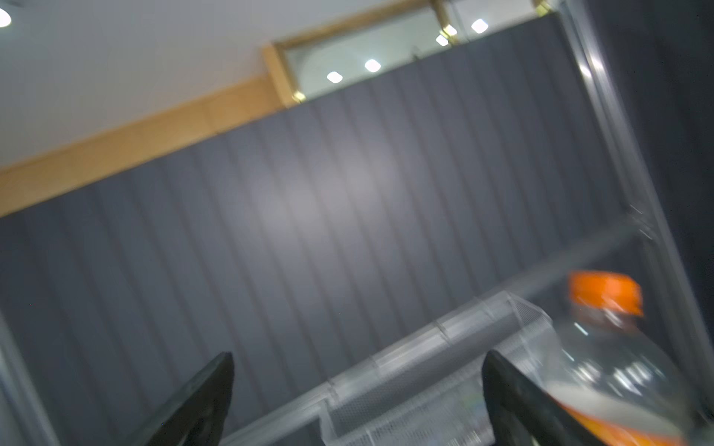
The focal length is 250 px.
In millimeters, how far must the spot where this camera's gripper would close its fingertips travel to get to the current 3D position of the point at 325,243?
371

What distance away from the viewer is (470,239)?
20.09 inches

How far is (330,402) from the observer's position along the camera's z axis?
0.436m

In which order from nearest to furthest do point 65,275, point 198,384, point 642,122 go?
point 198,384, point 65,275, point 642,122

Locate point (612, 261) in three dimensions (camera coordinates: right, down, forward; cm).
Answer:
(58.6, 8.0, 57.2)

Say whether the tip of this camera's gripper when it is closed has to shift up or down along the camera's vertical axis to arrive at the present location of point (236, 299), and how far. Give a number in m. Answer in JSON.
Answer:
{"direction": "down", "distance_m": 0.072}

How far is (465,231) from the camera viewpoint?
508mm

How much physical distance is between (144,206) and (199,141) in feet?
0.438

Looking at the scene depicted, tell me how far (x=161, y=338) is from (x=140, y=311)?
0.055m

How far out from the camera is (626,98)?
20.08 inches

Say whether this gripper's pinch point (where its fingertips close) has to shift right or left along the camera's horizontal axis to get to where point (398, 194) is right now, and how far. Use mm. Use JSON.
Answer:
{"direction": "right", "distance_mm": 80}

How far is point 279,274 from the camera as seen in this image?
0.447m

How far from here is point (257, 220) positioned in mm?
442

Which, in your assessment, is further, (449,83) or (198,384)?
(449,83)

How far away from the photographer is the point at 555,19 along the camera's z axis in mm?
546

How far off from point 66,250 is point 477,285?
2.357ft

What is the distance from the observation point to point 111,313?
1.322 ft

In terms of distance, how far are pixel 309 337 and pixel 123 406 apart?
0.308m

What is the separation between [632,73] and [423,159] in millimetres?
433

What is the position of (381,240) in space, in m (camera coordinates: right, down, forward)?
(0.046, 0.030, 0.478)

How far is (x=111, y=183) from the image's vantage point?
0.407 meters

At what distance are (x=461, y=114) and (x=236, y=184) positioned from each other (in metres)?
0.452

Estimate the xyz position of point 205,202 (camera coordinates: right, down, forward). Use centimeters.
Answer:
(-26.0, -3.4, 42.9)

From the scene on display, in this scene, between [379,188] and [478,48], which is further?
[478,48]

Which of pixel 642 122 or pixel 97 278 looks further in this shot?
pixel 642 122

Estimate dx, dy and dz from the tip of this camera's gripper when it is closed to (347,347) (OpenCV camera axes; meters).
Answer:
(-0.017, 0.165, 0.372)

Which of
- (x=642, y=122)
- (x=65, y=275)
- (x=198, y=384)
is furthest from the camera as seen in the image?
(x=642, y=122)
